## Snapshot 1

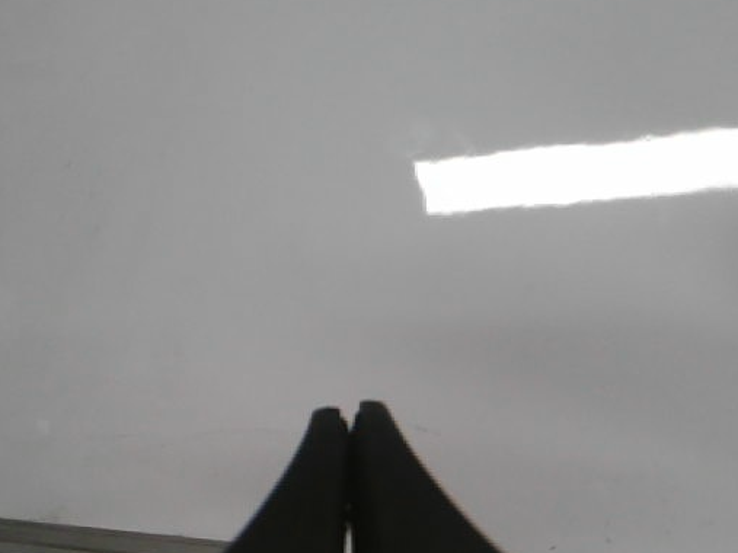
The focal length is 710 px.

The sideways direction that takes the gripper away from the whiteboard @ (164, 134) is right.
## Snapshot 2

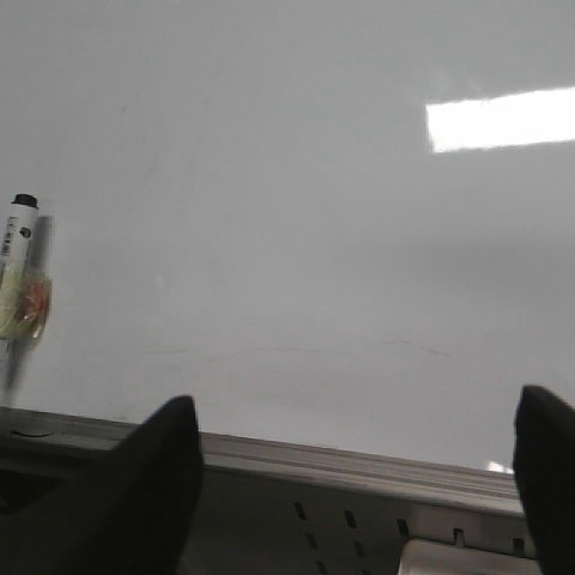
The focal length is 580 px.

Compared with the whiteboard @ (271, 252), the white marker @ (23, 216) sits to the left in the photo.
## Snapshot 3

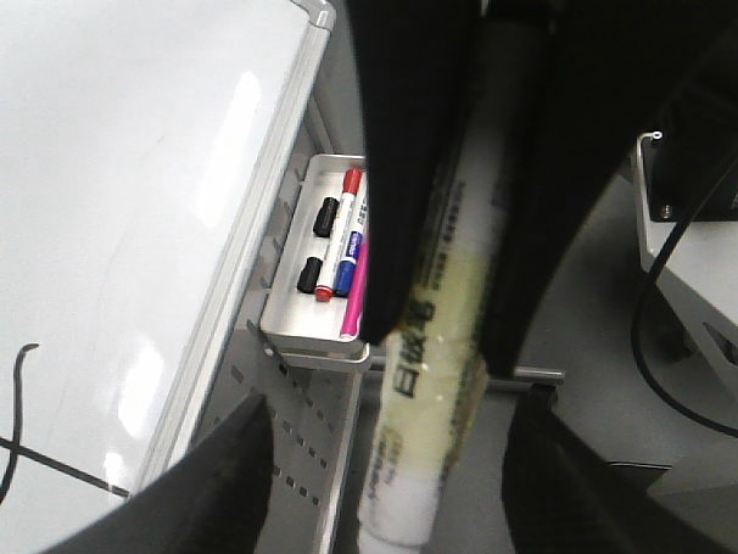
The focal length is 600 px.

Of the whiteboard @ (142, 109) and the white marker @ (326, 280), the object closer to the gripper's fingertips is the whiteboard.
